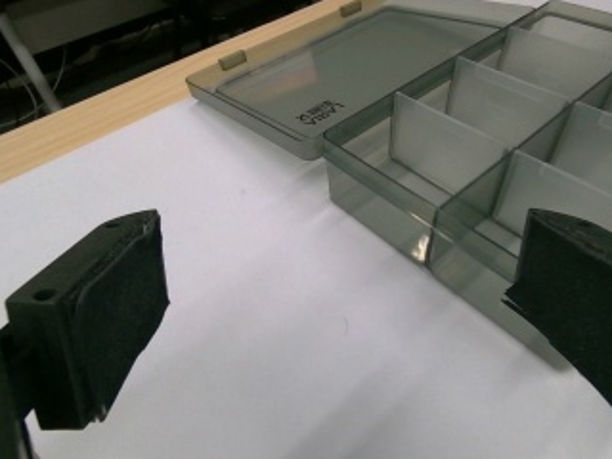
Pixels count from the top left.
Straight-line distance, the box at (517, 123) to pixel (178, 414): 8.2 inches.
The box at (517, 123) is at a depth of 8.4 inches.
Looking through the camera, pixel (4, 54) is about 53.2 inches away.
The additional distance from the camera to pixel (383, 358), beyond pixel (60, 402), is 3.6 inches.
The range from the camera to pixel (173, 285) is 7.5 inches.
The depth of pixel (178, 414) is 6.0 inches.
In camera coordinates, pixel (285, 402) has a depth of 5.9 inches.
